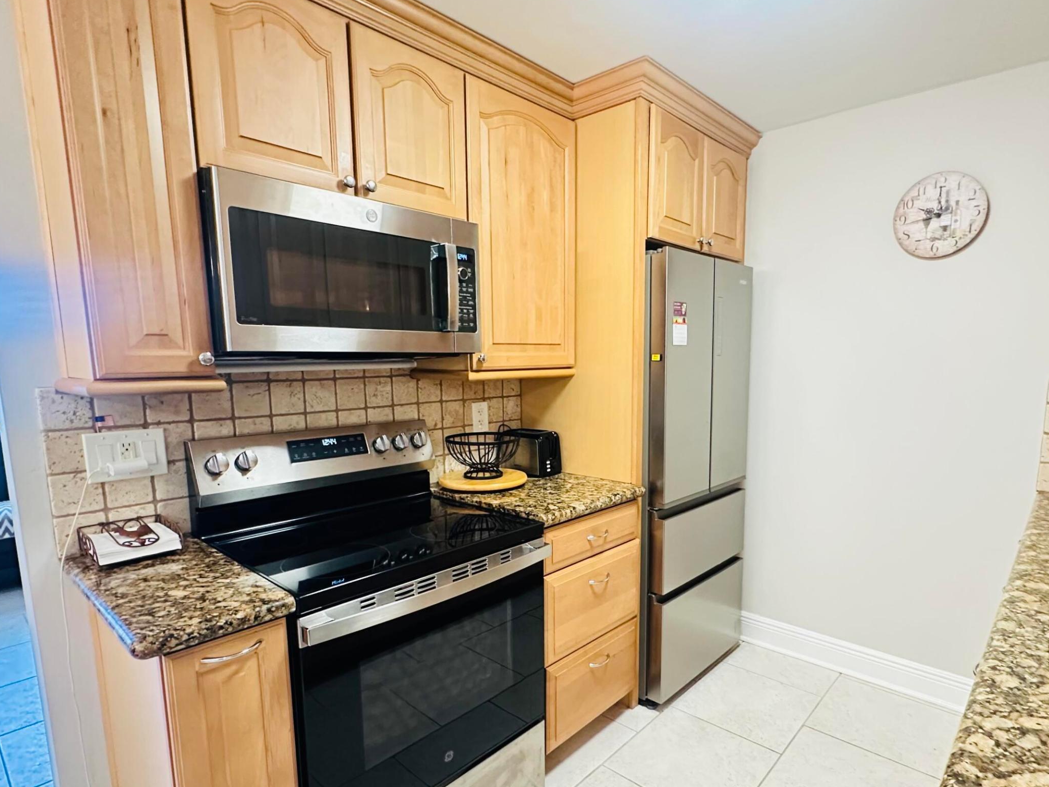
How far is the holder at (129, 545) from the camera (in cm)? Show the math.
Endpoints: (80, 550), (178, 533)
Real size ≈ 24.8 cm
Apparent size = √((178 − 80)² + (550 − 533)²) = 99 px
Focal length ≈ 590 px
Distance from the camera = focal length × real size ÷ apparent size = 590 × 24.8 ÷ 99 = 147.8 cm
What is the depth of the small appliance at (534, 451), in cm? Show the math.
Endpoints: (506, 463), (561, 463)
Real size ≈ 23.7 cm
Apparent size = 561 − 506 = 55 px
Distance from the camera = focal length × real size ÷ apparent size = 590 × 23.7 ÷ 55 = 254.2 cm
